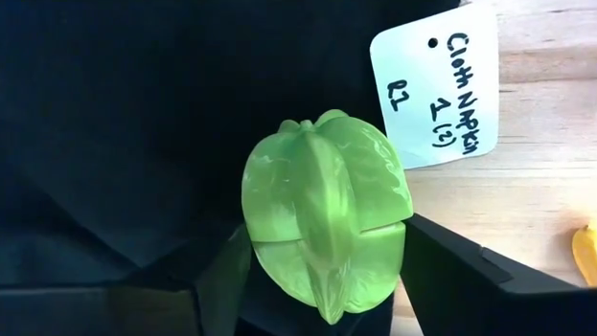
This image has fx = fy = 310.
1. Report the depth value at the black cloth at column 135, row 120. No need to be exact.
approx. 11cm
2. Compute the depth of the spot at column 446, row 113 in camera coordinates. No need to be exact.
approx. 10cm
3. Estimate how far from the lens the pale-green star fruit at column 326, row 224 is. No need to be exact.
approx. 8cm
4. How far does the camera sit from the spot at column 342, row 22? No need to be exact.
approx. 9cm
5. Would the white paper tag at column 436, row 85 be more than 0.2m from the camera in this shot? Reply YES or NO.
NO
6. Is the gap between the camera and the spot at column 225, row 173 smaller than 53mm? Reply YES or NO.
NO
